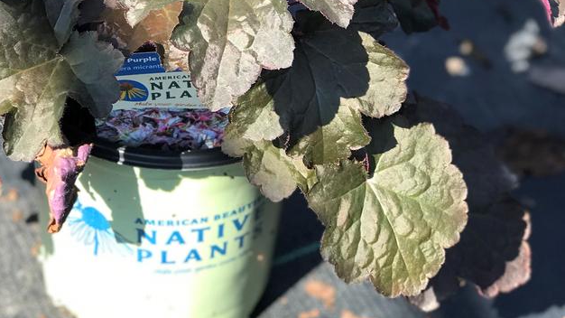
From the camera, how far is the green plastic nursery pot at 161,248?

~101 cm.

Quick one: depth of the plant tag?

~93 cm.

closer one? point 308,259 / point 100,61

Point 100,61.

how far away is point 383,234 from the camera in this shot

~93 cm.

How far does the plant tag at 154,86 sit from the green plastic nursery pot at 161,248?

~13 cm.

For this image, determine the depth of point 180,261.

~102 cm.

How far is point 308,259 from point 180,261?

~19 cm.

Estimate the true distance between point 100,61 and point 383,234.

~20 cm.

